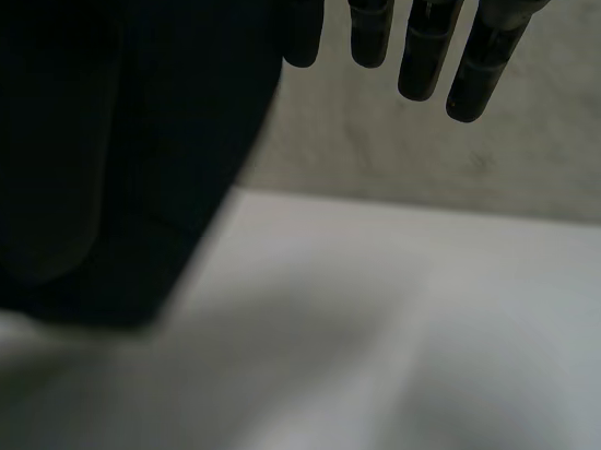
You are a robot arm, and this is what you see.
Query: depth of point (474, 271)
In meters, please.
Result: 0.46 m
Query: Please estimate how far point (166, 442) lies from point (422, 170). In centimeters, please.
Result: 51 cm
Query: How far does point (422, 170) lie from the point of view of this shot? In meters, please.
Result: 0.65 m
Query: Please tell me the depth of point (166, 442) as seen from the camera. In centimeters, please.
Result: 26 cm
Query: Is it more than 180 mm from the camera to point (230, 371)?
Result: yes
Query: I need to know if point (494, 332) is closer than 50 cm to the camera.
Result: yes
